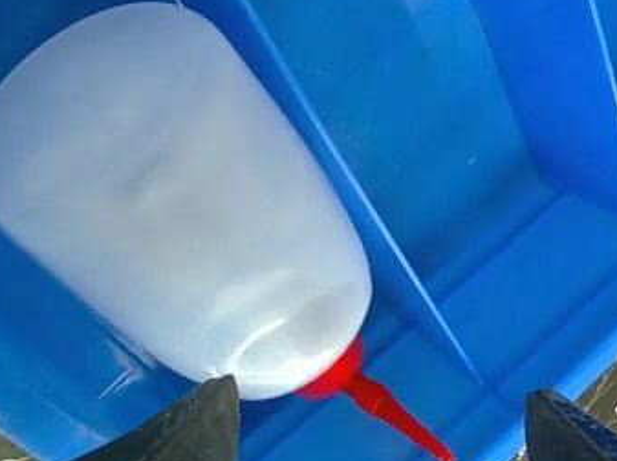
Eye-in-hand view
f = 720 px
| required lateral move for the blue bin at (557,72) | Right. |
